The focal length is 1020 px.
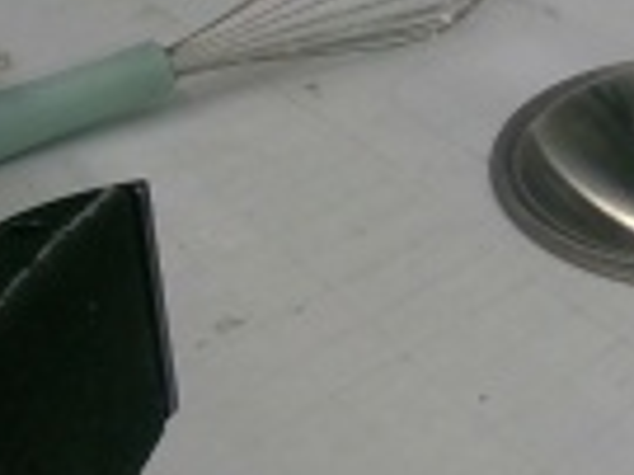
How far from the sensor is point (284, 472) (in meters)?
0.269

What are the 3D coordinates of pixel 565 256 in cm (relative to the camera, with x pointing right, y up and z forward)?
(7.8, -0.6, 31.6)

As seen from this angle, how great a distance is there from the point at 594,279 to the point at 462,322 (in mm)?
43

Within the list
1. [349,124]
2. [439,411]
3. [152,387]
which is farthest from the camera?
[349,124]

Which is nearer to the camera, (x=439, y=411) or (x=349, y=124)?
(x=439, y=411)

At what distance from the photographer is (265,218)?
362 mm

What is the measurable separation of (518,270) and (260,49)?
19.1 centimetres

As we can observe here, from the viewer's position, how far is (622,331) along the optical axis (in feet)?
0.931

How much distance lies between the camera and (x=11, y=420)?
0.072 meters

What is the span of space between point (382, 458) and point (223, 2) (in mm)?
313

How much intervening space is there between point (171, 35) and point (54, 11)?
0.257ft

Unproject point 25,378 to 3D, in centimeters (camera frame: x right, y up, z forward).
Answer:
(-1.9, -0.9, 7.4)

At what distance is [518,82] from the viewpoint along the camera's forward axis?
41.2 centimetres

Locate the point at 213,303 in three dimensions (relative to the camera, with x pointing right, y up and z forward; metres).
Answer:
(-0.030, -0.020, 0.329)

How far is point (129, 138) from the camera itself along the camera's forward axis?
42.2 centimetres

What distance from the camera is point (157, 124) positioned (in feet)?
1.403

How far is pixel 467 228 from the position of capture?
33.7cm

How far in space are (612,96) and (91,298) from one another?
32.6 centimetres

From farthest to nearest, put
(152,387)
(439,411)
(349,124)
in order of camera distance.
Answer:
(349,124) > (439,411) > (152,387)

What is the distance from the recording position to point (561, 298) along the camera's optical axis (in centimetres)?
30.1

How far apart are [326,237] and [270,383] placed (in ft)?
0.221

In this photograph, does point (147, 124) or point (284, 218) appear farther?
point (147, 124)

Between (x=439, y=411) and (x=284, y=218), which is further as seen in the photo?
(x=284, y=218)
